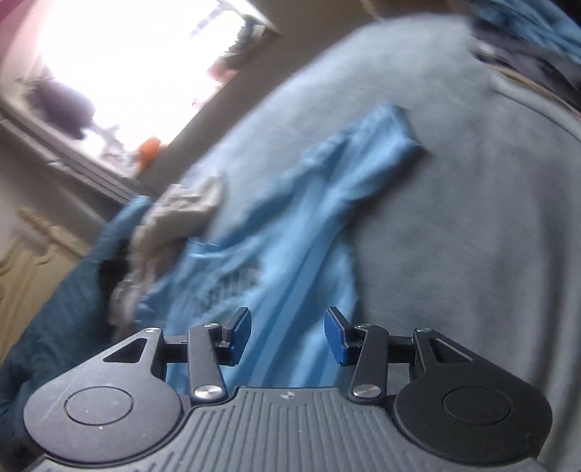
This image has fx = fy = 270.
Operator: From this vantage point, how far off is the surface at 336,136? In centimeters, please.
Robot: About 45.1 cm
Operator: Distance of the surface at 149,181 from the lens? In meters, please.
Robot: About 1.774 m
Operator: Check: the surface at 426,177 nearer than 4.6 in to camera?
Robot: No
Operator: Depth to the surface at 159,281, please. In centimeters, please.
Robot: About 61.4 cm
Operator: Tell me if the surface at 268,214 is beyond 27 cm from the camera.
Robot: Yes
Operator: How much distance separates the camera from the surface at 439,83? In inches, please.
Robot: About 13.5 in
